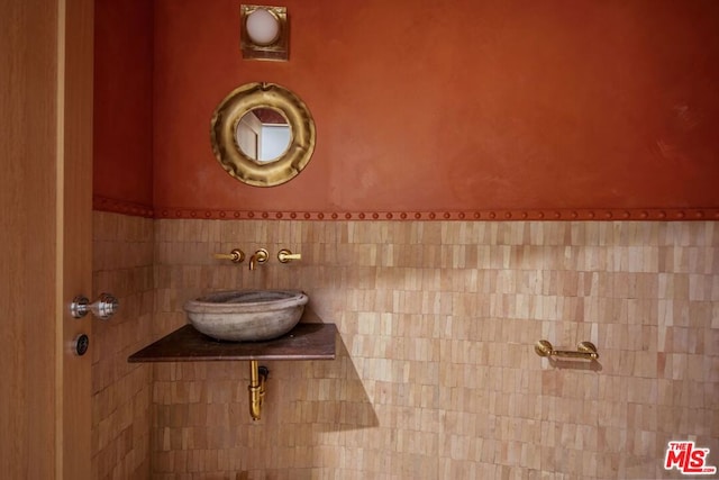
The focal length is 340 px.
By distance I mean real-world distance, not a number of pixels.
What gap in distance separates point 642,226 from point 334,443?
1.63 metres

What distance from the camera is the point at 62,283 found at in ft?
2.45

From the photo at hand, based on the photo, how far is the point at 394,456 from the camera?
1.55m

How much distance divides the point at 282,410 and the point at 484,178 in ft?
4.56

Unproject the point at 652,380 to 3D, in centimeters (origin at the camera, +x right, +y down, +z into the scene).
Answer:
(121, 58, 142)

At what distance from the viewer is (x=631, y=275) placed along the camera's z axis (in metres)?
1.43

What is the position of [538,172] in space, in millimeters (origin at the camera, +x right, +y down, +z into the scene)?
(776, -292, 1482)

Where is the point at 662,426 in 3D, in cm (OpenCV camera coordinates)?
(125, 77, 142)

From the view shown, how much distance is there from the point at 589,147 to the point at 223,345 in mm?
1674

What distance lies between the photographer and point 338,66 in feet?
5.06

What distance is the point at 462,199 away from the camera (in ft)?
4.99

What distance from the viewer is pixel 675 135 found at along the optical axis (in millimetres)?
1416

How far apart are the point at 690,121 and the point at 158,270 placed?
2.36 m

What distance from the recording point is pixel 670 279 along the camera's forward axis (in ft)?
4.62

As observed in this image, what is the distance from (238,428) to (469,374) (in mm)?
1068

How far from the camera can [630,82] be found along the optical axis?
1.44 m

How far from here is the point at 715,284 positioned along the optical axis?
1391mm

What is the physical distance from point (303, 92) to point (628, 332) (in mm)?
1737
